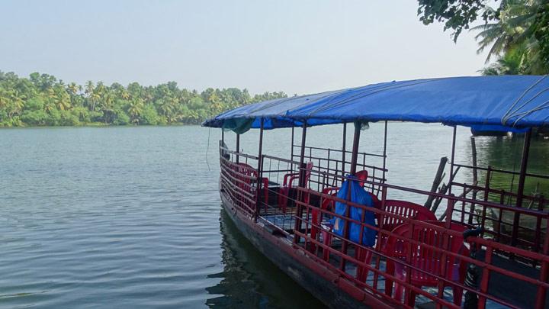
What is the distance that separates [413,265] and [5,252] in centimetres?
807

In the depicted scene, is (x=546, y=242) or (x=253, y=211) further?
(x=253, y=211)

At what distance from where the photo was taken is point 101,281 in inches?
288

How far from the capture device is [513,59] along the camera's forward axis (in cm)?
2442

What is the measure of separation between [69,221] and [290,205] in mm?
5897

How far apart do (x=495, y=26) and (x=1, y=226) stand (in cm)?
2561

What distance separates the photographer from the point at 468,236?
3.30 meters

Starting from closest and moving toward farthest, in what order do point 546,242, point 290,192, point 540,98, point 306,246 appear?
point 546,242 < point 540,98 < point 306,246 < point 290,192

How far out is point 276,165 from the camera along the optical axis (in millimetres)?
26312

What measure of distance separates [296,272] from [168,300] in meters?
1.98

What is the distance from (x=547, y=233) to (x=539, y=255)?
154 millimetres

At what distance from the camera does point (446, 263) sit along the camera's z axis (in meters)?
3.63

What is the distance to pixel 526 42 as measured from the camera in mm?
20406

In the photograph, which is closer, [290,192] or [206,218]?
[290,192]

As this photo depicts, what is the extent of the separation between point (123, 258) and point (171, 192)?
25.1ft

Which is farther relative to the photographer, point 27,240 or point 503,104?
point 27,240

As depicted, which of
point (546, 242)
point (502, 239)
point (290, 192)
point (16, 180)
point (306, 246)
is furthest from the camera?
point (16, 180)

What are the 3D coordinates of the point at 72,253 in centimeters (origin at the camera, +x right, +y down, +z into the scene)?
(-386, 190, 875)

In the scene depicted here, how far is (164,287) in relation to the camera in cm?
707

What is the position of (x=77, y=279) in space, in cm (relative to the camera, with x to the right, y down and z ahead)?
(-317, 201, 737)

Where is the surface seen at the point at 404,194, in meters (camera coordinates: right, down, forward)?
(4.32, 1.34, 15.20)

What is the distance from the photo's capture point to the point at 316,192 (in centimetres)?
504

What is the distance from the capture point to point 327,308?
5.67m
